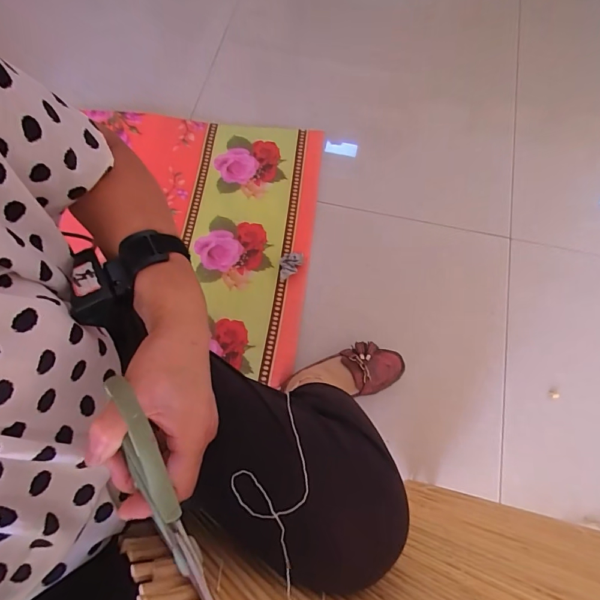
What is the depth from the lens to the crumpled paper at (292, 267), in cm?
82.6
